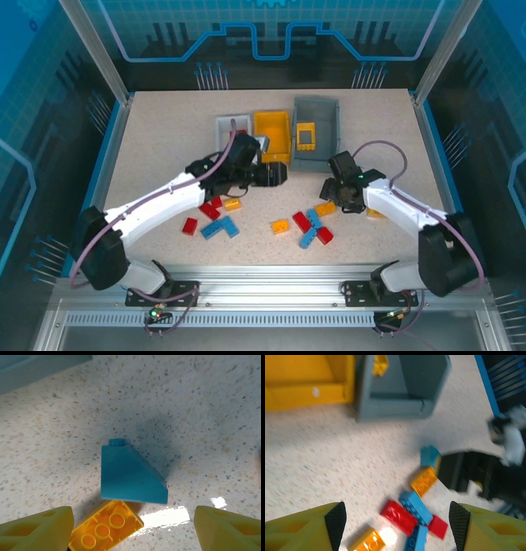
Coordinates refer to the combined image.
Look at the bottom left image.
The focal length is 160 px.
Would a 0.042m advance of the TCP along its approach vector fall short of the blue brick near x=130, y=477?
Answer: Nope.
